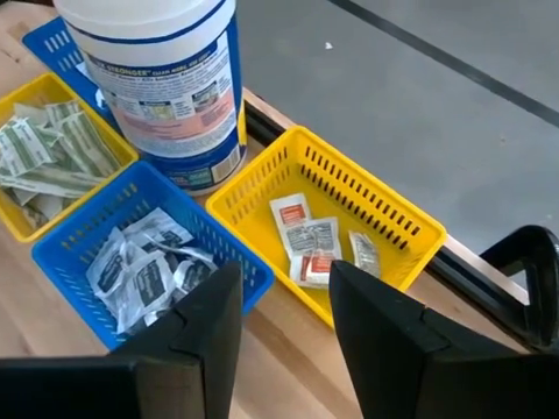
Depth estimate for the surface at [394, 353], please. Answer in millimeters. About 69 mm.
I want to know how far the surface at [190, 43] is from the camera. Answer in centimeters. About 21.2 cm.
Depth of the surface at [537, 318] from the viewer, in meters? About 0.288 m.
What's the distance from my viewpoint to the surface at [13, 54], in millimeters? About 444 mm.
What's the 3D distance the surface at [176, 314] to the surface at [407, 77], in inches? About 69.4 in.
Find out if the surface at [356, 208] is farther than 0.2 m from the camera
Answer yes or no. Yes.
